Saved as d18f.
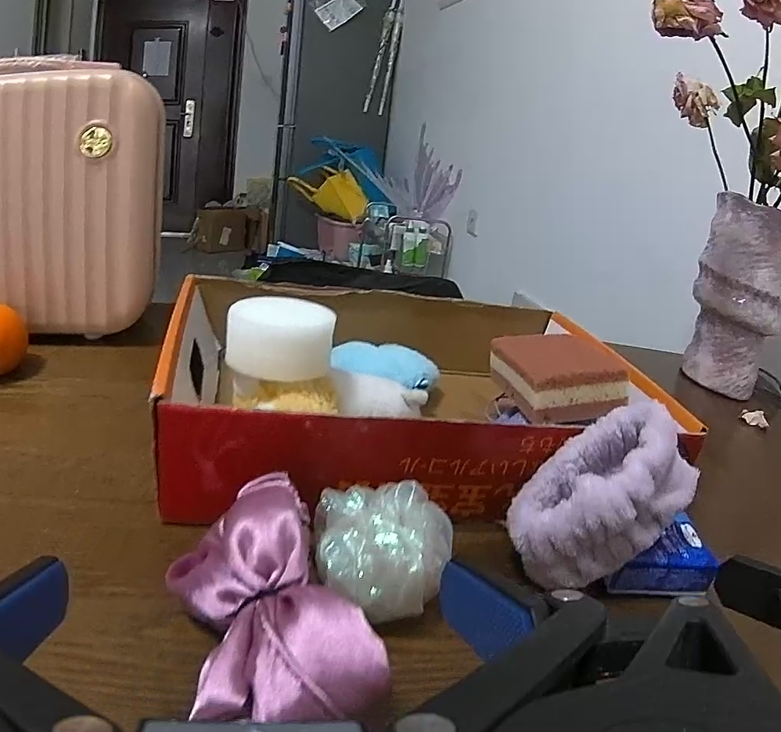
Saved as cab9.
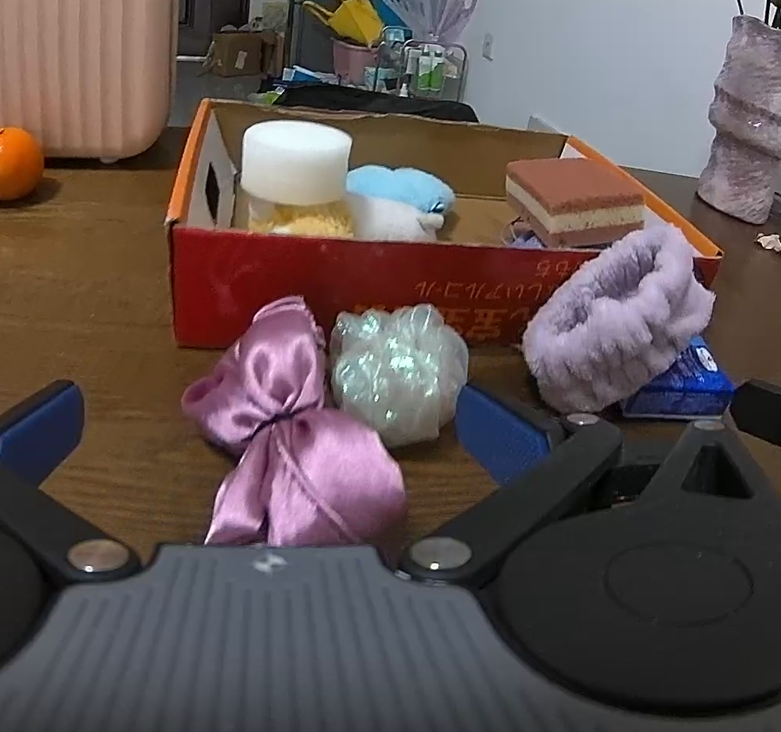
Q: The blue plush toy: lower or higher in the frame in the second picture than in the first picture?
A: higher
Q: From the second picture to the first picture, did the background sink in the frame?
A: yes
